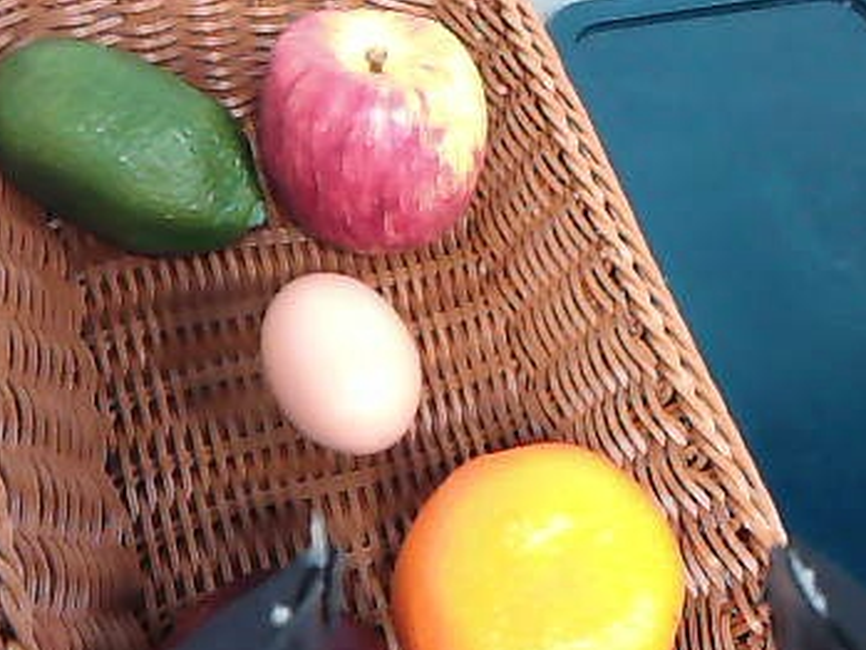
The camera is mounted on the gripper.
Given the orange fruit located at [537, 594] and the apple located at [370, 117], the farther one from the lens is the apple.
The span of the apple located at [370, 117] from edge to edge is 6.8 cm.
In camera coordinates, the green fruit located at [100, 135] has a depth of 32.4 cm.
The apple located at [370, 117] lies at a distance from the green fruit located at [100, 135] of about 7.7 cm.
